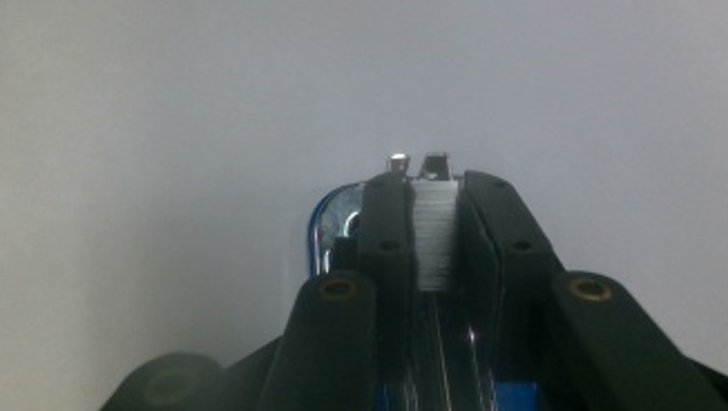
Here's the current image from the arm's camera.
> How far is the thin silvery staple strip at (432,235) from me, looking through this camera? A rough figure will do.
About 0.09 m.
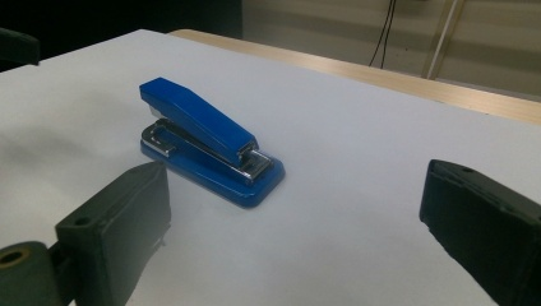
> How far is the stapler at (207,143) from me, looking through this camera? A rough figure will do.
About 0.21 m.
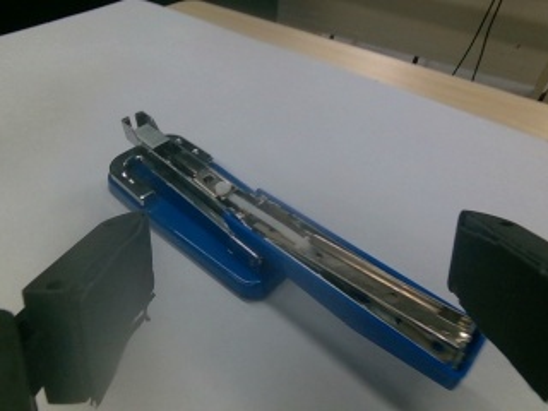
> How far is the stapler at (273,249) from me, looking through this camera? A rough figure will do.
About 0.16 m.
